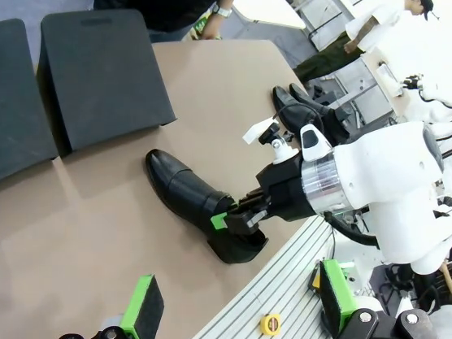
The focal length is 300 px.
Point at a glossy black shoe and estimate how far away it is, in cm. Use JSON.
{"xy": [180, 190], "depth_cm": 51.1}
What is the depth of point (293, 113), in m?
0.859
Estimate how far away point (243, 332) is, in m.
0.701
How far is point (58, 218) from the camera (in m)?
0.404
